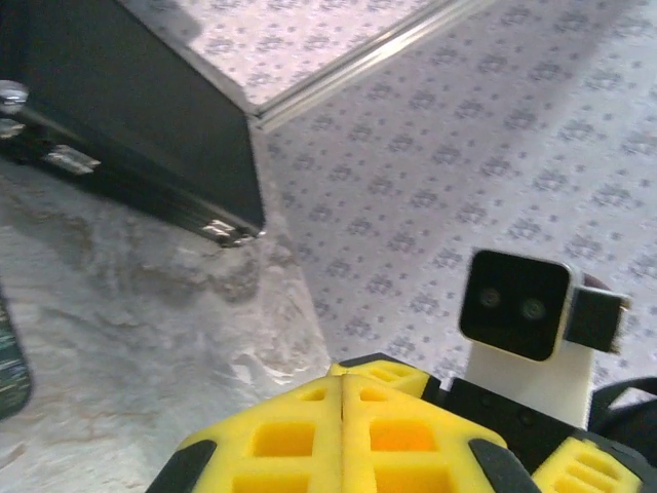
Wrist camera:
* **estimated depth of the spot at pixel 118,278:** 14.1 in.
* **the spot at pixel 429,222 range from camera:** 27.9 in.
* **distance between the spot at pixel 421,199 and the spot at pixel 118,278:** 20.3 in.
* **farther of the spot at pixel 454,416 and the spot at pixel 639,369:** The spot at pixel 639,369.
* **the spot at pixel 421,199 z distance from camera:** 28.3 in.
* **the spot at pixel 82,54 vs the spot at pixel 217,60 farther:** The spot at pixel 217,60.
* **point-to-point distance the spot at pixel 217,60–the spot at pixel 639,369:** 32.0 in.
